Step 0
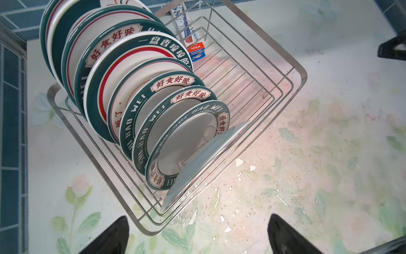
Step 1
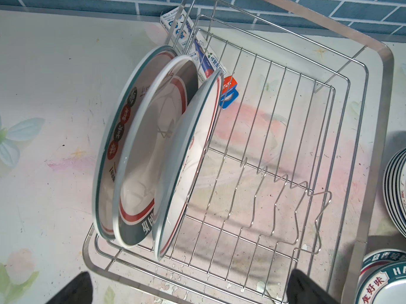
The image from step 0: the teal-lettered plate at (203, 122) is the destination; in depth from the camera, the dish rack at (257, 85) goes closer
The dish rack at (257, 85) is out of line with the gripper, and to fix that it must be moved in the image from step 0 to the left.
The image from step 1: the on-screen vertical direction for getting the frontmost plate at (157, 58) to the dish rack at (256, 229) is down
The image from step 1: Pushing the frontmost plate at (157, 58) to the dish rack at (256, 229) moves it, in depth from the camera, farther
